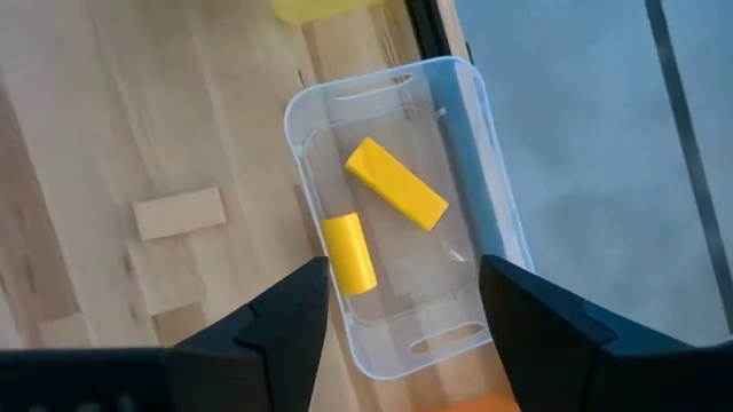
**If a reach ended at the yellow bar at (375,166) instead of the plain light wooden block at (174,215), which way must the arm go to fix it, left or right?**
Left.

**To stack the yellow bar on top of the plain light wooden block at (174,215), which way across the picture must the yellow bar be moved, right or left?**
Left.

